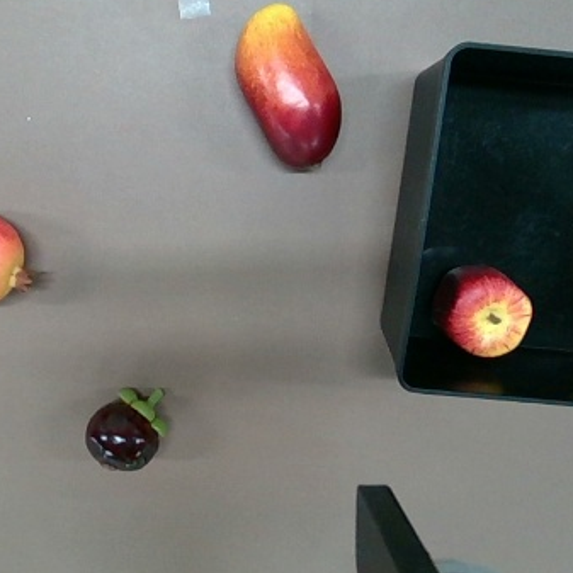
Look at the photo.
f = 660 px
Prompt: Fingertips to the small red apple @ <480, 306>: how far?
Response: Something like 39.1 centimeters.

